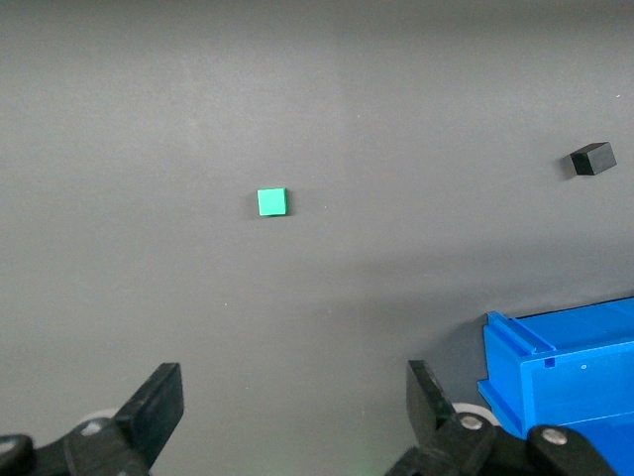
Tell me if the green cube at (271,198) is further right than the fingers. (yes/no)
No.
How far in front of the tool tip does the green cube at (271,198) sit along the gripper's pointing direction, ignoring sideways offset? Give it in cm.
About 37.0 cm.
